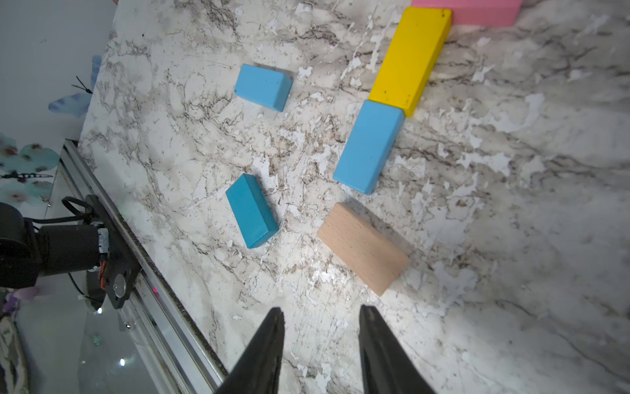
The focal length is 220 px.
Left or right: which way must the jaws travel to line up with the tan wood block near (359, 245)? right
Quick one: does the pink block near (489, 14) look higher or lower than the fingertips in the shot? higher
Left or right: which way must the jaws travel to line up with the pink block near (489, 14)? right
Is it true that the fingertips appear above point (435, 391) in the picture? yes
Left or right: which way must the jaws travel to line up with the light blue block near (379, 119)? right
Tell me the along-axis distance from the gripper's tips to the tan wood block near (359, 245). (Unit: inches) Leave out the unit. 2.4
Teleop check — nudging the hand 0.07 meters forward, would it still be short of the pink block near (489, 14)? yes
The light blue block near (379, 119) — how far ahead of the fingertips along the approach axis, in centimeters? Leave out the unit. 9.5
